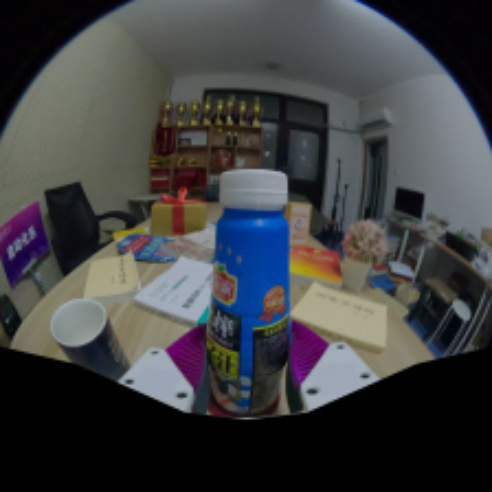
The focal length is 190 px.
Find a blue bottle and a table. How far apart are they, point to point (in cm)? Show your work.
Blue bottle: pixel (249, 286), depth ~ 8.8 cm
Table: pixel (312, 343), depth ~ 9.8 cm
Offset across the image ~ 5.5 cm
Depth offset = 9.8 - 8.8 = 1.0 cm
Distance = sqrt(offset across the image**2 + depth offset**2) = sqrt(5.5**2 + 1.0**2) = 5.6 cm
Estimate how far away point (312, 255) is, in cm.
55.8
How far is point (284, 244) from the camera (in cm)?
9.3
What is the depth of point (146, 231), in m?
0.691
